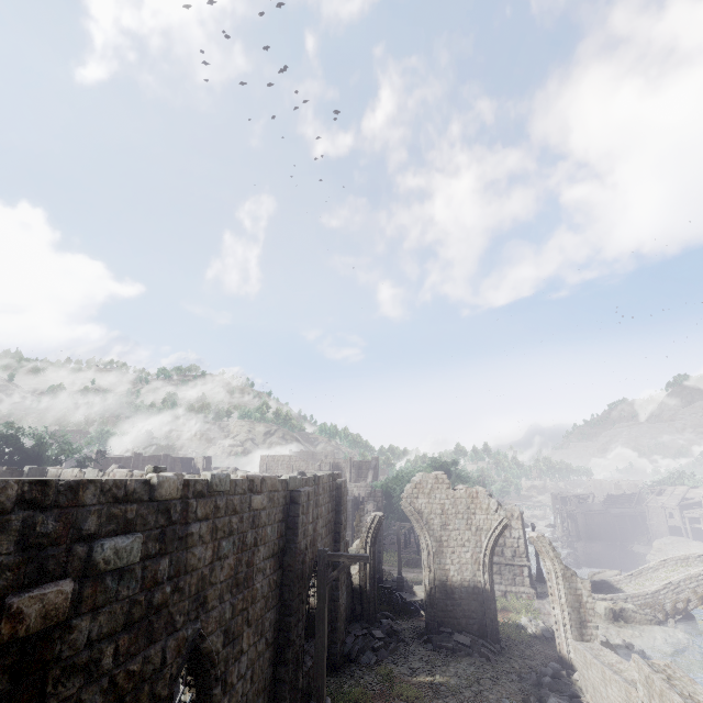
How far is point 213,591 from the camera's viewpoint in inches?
275

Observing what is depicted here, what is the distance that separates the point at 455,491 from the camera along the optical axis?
19.1m

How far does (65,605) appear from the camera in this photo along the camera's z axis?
161 inches

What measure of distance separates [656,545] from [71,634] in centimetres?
7107

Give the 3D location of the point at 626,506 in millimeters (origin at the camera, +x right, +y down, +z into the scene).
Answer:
(59445, 33579, 75938)

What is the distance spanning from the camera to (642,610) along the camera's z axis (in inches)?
970

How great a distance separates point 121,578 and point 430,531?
55.1 feet

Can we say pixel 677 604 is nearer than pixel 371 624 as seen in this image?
No

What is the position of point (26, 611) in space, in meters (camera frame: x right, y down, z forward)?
(-3.46, 2.77, 3.74)

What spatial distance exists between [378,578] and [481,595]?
11631 mm

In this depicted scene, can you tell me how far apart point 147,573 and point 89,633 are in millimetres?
967

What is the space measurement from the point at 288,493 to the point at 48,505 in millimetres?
7200

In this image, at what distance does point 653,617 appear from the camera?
23469 mm

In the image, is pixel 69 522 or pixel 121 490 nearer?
pixel 69 522

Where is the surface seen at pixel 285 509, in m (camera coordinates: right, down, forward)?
(-1.97, 4.67, 10.41)

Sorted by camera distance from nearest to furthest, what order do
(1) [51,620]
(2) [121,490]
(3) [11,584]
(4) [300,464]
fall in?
(3) [11,584]
(1) [51,620]
(2) [121,490]
(4) [300,464]

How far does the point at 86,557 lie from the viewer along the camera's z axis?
14.7 feet

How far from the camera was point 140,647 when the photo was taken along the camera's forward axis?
5176 mm

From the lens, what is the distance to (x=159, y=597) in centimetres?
559

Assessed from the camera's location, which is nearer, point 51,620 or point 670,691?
point 51,620

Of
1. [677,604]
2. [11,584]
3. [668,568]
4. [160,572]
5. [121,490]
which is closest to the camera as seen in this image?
[11,584]

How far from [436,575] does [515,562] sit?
11751 mm

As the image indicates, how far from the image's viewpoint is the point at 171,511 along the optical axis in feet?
19.6
